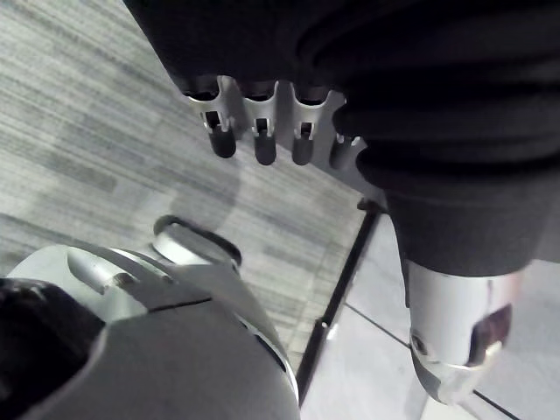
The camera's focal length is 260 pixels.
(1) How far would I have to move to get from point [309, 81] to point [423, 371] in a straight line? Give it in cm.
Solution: About 13.2 cm apart.
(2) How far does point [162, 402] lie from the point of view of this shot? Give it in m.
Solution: It's 0.100 m away.
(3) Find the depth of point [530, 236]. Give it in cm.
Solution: It's about 6.4 cm away.
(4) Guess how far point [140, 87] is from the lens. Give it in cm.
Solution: Estimated at 52.8 cm.
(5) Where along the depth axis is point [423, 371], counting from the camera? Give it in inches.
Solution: Point [423, 371] sits about 4.7 in away.
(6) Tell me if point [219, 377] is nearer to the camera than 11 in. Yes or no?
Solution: Yes
